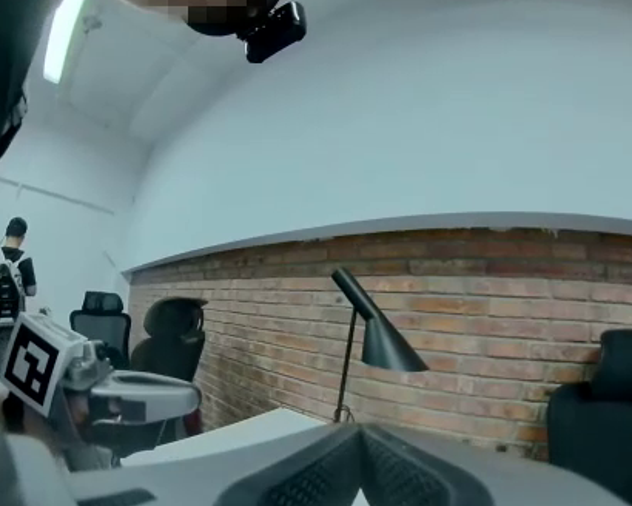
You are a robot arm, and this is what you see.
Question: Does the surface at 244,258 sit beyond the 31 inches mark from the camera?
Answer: Yes

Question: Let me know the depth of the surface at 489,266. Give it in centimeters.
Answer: I'd estimate 57.0 centimeters.

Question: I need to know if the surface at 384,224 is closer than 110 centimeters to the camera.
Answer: Yes

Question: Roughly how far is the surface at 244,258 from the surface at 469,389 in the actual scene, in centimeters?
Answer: Around 115.5 centimeters, point to point.

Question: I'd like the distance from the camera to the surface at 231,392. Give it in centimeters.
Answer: It's 105.9 centimeters away.

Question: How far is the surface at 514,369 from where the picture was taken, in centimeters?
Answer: Around 43.6 centimeters.

